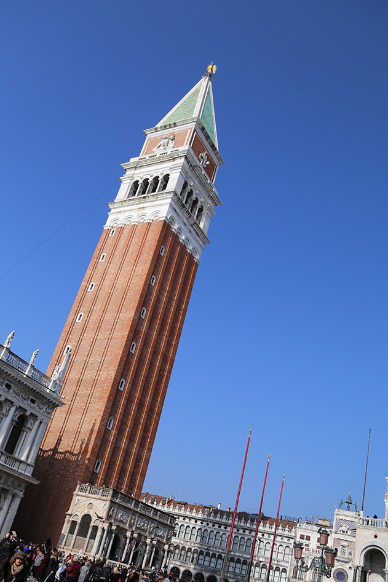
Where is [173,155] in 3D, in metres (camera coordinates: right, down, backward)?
(-1.98, -12.68, -47.56)

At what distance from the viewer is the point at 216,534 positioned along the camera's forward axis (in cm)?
6773

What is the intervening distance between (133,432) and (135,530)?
311 inches

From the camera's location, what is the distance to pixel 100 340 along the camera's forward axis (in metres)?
39.2

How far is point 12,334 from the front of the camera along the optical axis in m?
28.5

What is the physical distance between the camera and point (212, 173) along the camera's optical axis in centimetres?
5426

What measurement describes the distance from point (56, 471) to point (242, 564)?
137ft

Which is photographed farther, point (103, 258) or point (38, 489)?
point (103, 258)

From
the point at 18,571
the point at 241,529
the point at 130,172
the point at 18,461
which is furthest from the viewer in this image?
the point at 241,529

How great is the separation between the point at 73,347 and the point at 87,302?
4287 millimetres

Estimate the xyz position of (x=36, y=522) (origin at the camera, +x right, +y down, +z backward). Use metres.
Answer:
(-10.38, 15.25, -32.69)

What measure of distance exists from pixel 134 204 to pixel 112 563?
30299mm

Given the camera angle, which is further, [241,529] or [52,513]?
[241,529]

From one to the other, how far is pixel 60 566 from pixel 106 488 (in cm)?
980

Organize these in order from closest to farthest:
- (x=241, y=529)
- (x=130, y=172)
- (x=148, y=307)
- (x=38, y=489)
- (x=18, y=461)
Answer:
(x=18, y=461), (x=38, y=489), (x=148, y=307), (x=130, y=172), (x=241, y=529)

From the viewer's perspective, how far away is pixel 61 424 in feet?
119

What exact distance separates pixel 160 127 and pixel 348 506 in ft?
165

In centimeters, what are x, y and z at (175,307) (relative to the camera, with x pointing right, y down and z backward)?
(-168, 152, -4542)

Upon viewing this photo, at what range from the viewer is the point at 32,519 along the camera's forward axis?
3305cm

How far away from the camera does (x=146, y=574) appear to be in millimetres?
21803

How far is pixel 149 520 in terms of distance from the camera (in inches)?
1345

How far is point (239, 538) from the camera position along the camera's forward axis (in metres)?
67.2
